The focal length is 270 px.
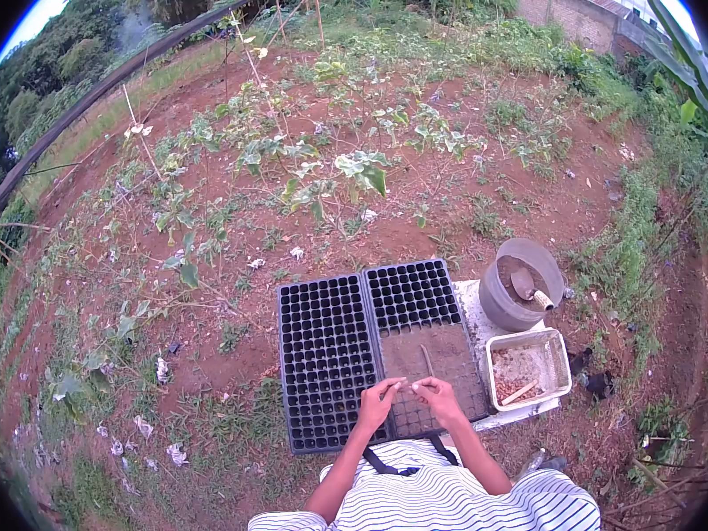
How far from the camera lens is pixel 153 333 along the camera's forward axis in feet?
5.485

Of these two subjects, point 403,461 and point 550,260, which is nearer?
point 403,461

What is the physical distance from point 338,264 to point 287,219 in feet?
2.096

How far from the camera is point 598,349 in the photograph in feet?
3.700

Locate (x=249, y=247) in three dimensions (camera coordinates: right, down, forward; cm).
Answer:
(-78.5, -13.9, 193.3)

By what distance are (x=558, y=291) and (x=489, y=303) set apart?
0.226m

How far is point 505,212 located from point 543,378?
1.568 meters

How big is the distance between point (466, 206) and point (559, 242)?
0.903 m

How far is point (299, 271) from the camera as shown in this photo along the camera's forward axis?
177.6 centimetres

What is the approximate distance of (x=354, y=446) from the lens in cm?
45.2

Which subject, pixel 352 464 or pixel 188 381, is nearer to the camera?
pixel 352 464

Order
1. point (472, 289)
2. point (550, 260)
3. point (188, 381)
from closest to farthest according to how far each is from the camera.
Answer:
point (550, 260) → point (472, 289) → point (188, 381)

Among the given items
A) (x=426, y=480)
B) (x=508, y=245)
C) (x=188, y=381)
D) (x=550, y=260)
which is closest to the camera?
(x=426, y=480)

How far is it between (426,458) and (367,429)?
0.477ft

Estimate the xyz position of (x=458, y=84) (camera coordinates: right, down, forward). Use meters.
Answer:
(1.494, -2.624, 3.070)

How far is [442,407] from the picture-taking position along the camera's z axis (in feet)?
1.559

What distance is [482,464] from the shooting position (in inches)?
14.41

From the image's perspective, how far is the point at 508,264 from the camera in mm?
766

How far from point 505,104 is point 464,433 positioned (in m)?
3.764

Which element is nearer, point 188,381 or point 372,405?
point 372,405

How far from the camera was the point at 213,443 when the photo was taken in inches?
48.12

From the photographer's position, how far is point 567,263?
160.0 centimetres

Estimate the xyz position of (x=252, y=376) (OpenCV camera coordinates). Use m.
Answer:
(-0.587, 0.638, 1.402)
